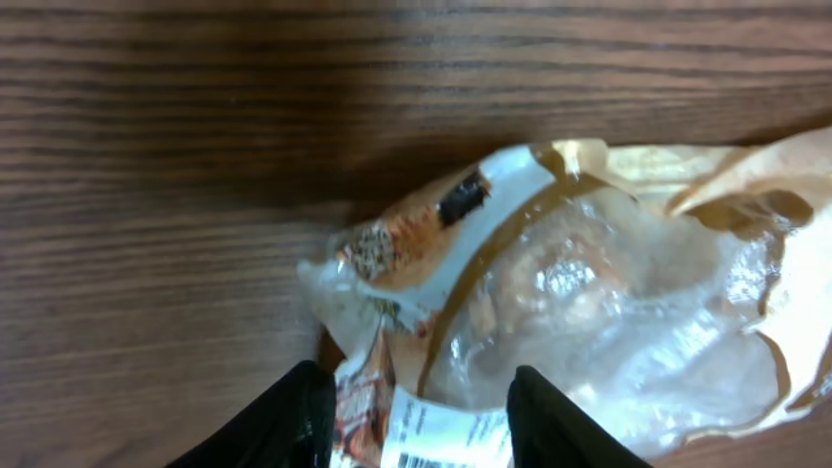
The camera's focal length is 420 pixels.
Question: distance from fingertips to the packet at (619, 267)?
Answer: Approximately 2.5 in.

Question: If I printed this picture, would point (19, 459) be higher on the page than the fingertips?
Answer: No.

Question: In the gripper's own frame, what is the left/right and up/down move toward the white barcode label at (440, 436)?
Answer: 0.3 in to the right, 1.2 in down.

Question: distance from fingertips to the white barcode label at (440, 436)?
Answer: Approximately 1.3 in.

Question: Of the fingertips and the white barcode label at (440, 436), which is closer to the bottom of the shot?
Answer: The white barcode label at (440, 436).

